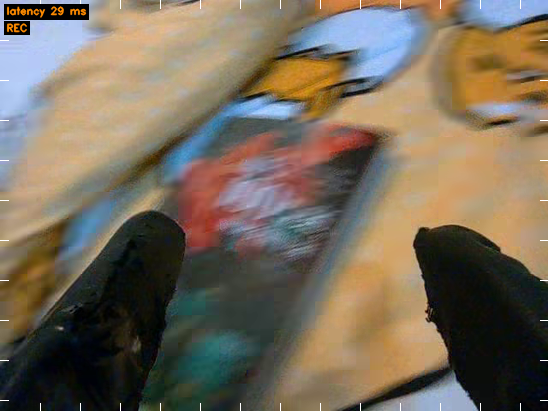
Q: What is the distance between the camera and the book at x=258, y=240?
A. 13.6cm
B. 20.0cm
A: B
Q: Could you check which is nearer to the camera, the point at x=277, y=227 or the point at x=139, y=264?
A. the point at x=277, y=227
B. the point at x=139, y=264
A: B
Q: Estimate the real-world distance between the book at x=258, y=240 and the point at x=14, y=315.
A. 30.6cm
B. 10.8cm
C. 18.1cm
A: C
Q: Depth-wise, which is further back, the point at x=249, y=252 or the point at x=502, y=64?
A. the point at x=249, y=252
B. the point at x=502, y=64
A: B
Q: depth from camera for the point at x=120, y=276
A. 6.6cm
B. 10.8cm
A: A
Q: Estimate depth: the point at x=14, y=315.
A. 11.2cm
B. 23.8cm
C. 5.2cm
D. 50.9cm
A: B
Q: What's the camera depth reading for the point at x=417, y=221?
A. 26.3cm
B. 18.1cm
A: B
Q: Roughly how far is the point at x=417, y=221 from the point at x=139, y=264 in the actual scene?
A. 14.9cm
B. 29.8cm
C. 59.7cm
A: A
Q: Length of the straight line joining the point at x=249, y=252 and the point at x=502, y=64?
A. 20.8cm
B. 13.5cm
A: A
